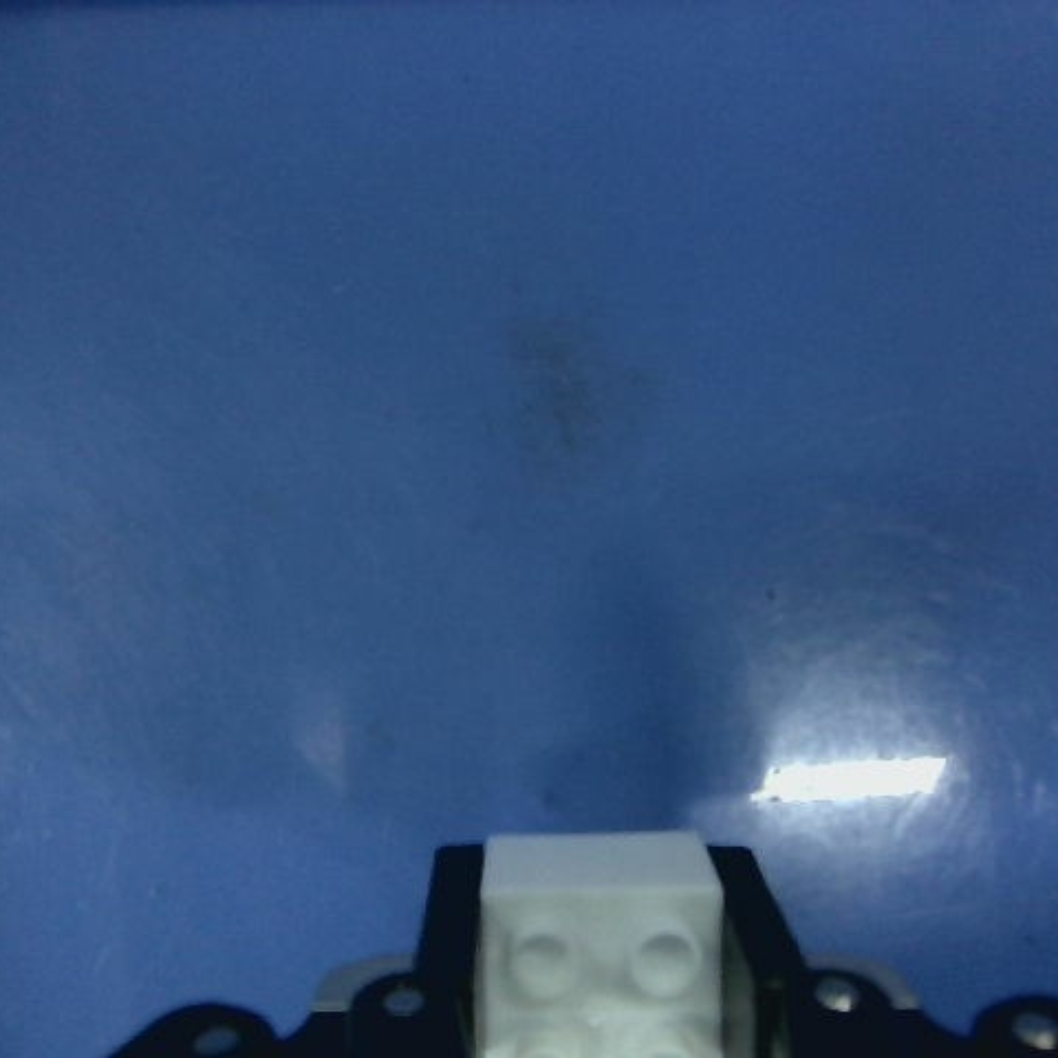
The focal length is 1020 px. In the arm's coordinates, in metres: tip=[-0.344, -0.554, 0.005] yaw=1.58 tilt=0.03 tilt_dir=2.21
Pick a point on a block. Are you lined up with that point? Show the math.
Block: at (598, 924)
Going straight down, the gripper lands at: (603, 899)
Error right in the image ≈ -0.003 m
Error up in the image ≈ 0.010 m (measured in the arm's xy plane; from this camera angle, the point appears below the landing spot)
Image right, in the arm's axes = (cos(yaw), sin(yaw)) = (cos(1.58), sin(1.58)) = (-0.009, 1.000)
Image up, in the arm's axes = (-sin(yaw), cos(yaw)) = (-1.000, -0.009)
Move = error right × image right + error up × image up = -0.003 × (-0.009, 1.000) + 0.010 × (-1.000, -0.009) = (-0.010, -0.003) m
Goal = tip + move = (-0.344, -0.554) + (-0.010, -0.003) = (-0.354, -0.557) m
Distance to move = √((-0.010)² + (-0.003)²) = 0.010 m
Lined up (within 0.02 m)? 0.010 < 0.02, so yes
